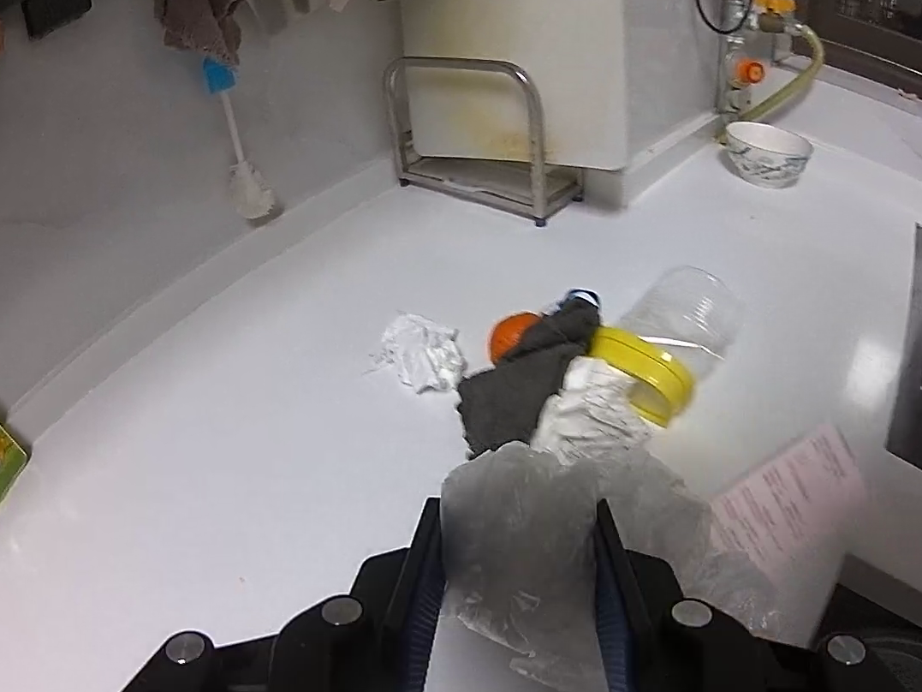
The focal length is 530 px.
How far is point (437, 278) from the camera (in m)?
0.467
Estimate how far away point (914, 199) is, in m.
0.550
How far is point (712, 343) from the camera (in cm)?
38.4
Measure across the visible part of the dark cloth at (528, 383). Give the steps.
Real span ≈ 10.6 cm
Endpoints: (465, 434), (594, 332)
Span in the image = √((594 - 465)² + (434 - 332)²) = 164 px
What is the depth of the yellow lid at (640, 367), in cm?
31.8
